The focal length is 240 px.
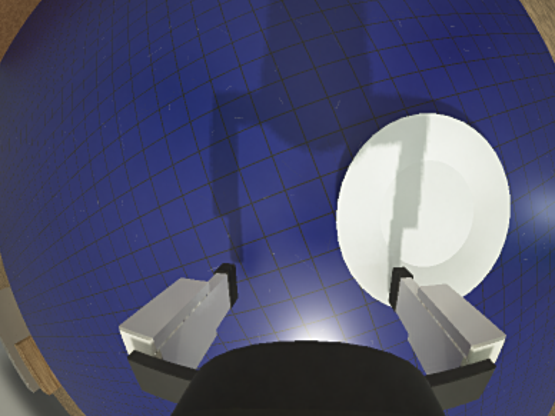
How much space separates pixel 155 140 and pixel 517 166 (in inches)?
12.20

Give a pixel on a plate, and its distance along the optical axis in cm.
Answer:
(424, 206), 14.7 cm

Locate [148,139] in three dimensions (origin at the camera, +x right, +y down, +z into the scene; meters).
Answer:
(-0.112, -0.056, 0.182)

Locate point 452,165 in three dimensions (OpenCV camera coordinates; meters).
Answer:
(0.125, -0.031, 0.139)

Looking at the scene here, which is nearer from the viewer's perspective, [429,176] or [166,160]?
[429,176]

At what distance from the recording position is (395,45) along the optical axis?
0.141m

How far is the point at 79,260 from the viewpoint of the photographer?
0.215 m

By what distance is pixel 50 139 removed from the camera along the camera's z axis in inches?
8.30

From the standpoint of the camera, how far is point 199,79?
169mm

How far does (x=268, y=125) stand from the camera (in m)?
0.164

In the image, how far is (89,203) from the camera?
0.202m

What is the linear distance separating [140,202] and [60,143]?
0.165 metres

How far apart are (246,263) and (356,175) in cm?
10.1

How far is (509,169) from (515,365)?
24.6cm

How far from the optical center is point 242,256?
17.7 cm

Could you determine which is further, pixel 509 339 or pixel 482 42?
pixel 509 339

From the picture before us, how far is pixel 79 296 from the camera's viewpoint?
8.79 inches
